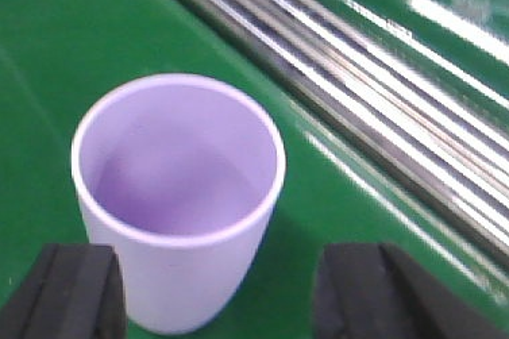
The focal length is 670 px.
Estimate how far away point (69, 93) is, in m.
0.42
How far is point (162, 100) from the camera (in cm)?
29.3
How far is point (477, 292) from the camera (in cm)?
32.3
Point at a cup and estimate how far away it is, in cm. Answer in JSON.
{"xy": [180, 161], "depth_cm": 31.7}
